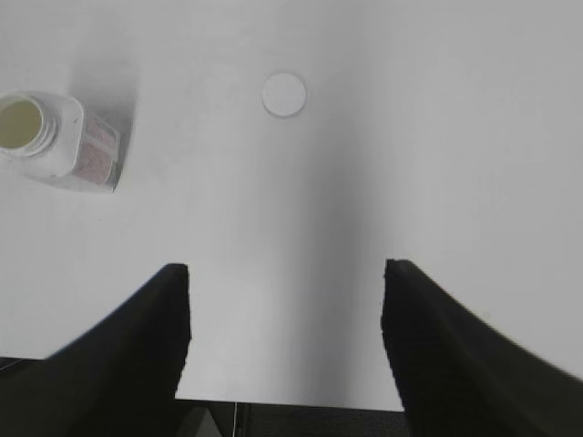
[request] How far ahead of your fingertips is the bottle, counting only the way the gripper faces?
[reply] About 0.176 m, forward only.
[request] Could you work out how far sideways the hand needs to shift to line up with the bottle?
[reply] Best guess: 0.142 m to the left.
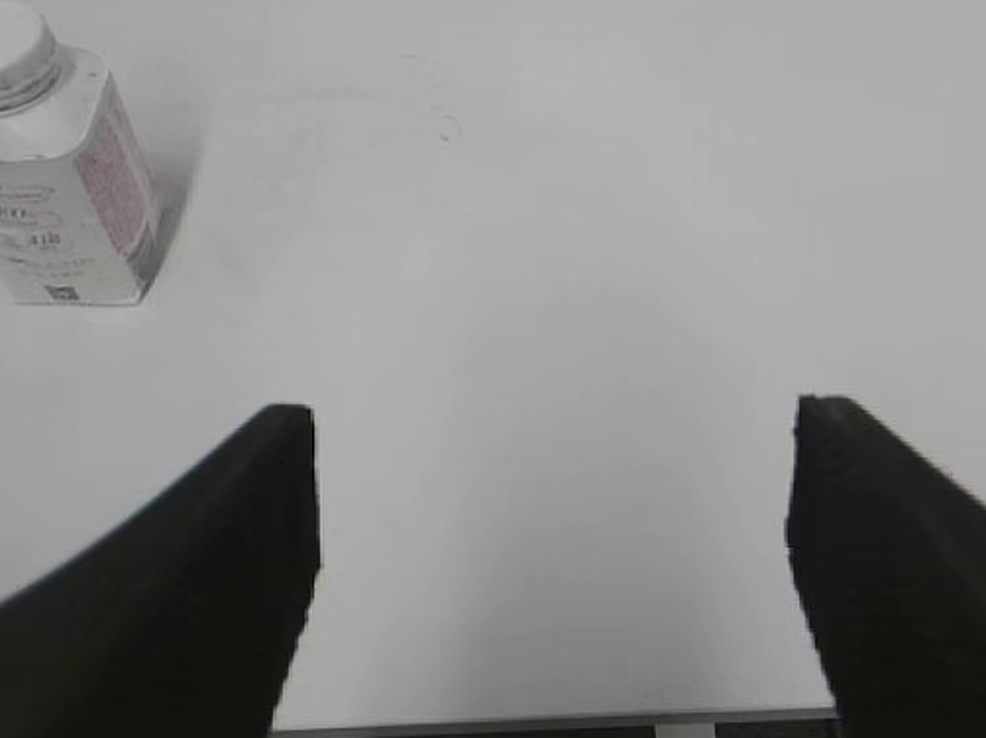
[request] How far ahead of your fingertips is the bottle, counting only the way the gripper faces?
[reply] About 0.224 m, forward only.
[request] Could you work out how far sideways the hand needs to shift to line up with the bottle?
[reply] Best guess: 0.174 m to the left.
